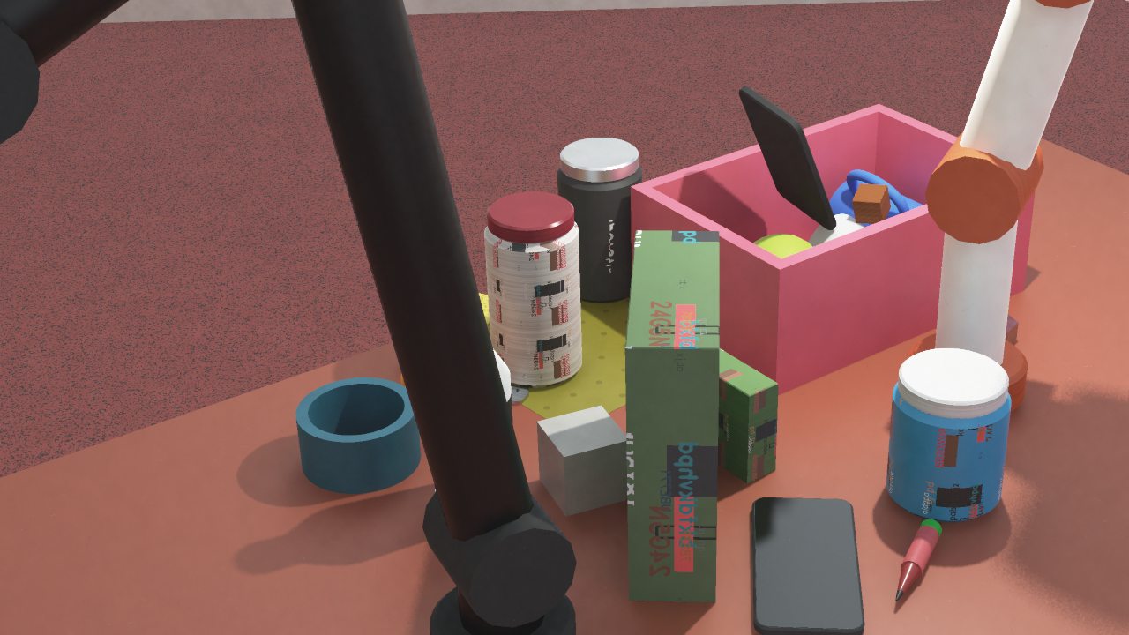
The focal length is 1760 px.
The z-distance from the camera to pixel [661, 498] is 1.20 metres.
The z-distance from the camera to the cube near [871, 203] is 1.57 metres.
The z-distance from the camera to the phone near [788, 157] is 1.52 metres.
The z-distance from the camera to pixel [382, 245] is 0.99 metres.
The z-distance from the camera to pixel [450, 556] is 1.13 metres.
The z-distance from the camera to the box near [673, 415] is 1.16 metres.
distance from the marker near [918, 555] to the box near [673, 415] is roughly 0.23 metres
